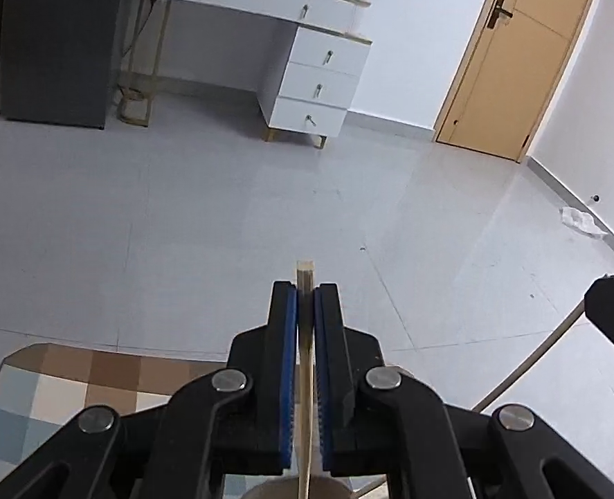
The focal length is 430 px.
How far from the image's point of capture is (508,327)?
134.9 cm

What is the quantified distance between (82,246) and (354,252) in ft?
2.811

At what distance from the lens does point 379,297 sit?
1.290 m

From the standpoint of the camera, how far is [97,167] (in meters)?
1.345

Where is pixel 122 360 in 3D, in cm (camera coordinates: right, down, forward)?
(-22.8, 14.5, 48.8)

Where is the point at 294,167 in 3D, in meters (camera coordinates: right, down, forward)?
(-0.052, -0.346, 1.779)

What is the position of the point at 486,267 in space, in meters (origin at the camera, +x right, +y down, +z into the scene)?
(0.713, 0.086, 1.605)

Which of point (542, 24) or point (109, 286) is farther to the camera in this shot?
point (542, 24)

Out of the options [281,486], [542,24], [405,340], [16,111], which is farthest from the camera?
[542,24]

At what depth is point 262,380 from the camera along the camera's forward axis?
0.085 meters

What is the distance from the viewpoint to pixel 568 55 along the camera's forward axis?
7.932 ft

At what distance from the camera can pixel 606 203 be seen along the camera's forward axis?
2.304m

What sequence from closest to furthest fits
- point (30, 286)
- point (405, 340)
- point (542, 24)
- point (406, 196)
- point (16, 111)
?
point (30, 286) < point (405, 340) < point (16, 111) < point (406, 196) < point (542, 24)

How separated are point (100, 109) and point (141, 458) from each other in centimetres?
170.9

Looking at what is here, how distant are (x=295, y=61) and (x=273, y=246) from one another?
797mm

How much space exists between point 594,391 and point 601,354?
0.243 metres

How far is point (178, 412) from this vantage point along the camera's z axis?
7.1cm

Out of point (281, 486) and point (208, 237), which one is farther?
point (208, 237)

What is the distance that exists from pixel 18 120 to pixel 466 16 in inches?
93.80

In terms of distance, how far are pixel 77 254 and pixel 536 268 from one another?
1779 mm

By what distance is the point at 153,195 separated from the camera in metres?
1.332

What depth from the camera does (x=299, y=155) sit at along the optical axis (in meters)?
1.867
